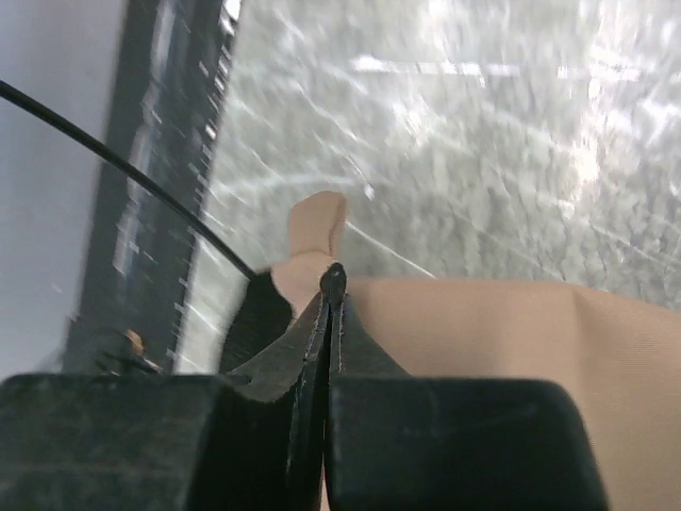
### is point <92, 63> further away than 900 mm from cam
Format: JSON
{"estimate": false}

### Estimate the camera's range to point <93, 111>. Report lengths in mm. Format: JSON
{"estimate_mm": 372}

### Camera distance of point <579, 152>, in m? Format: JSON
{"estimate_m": 0.236}

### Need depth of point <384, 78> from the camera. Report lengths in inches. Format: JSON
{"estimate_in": 11.0}

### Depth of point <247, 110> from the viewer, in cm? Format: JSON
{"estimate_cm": 31.8}

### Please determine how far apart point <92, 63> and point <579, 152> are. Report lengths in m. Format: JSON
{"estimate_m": 0.406}

